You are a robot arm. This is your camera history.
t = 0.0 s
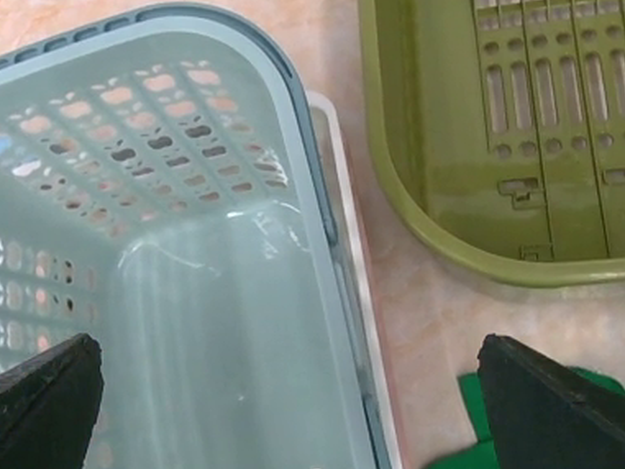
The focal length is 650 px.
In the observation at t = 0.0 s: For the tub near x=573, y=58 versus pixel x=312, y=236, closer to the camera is pixel x=312, y=236.
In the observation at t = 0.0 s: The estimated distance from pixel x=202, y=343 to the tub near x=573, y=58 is 31.0 cm.
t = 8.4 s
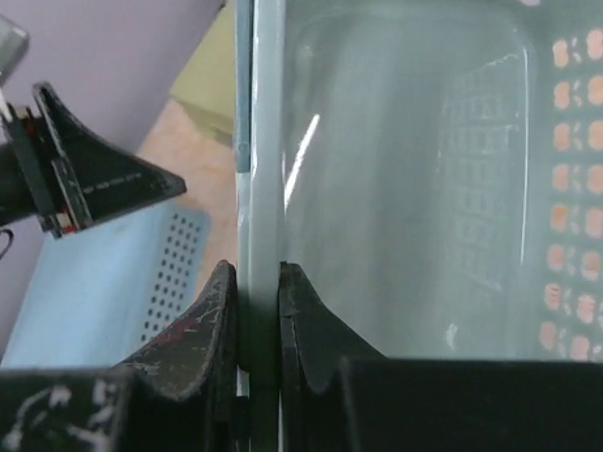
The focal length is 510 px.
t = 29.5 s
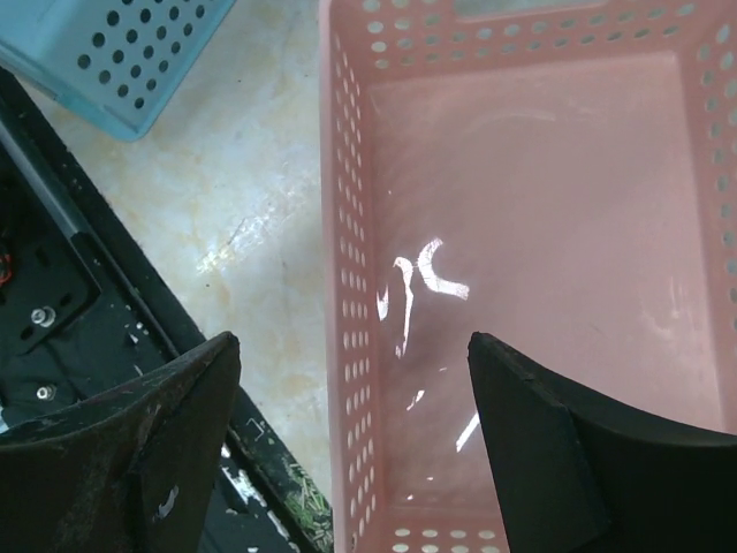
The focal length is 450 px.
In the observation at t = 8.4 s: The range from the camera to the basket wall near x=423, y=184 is 28.6 cm.
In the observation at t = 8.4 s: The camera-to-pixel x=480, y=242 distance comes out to 29.2 cm.
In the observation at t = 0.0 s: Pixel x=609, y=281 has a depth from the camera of 25.1 cm.
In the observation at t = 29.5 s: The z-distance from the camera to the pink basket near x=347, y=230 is 22.5 cm.
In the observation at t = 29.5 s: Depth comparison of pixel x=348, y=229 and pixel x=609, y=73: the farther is pixel x=609, y=73.
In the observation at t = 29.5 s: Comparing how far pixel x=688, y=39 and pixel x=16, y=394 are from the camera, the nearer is pixel x=688, y=39.
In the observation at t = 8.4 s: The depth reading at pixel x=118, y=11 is 74.4 cm.
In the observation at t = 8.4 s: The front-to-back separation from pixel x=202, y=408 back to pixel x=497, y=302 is 23.8 cm.
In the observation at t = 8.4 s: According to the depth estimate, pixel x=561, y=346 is 27.3 cm from the camera.
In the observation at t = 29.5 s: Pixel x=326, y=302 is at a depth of 19.6 cm.
